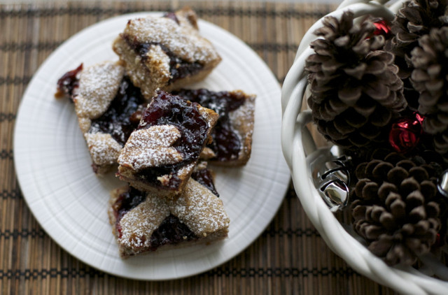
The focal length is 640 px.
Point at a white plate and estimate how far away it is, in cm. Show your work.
Position in the image: (89, 195)
Endpoints: (14, 159), (285, 163)
Apparent size = √((285 - 14)² + (163 - 159)²) = 271 px
Physical size ≈ 21.4 cm
Depth = focal length × physical size / apparent size = 640 × 21.4 / 271 = 50.5 cm
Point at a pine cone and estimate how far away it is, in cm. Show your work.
Position in the image: (353, 84)
Endpoints: (343, 14), (362, 145)
Apparent size = √((362 - 343)² + (145 - 14)²) = 132 px
Physical size ≈ 8.2 cm
Depth = focal length × physical size / apparent size = 640 × 8.2 / 132 = 39.8 cm
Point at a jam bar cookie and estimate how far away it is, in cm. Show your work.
Position in the image: (166, 219)
Endpoints: (111, 222), (226, 215)
Apparent size = √((226 - 111)² + (222 - 215)²) = 115 px
Physical size ≈ 8.6 cm
Depth = focal length × physical size / apparent size = 640 × 8.6 / 115 = 47.9 cm
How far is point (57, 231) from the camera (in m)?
0.493
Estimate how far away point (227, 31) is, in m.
0.548
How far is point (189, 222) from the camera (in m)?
0.473
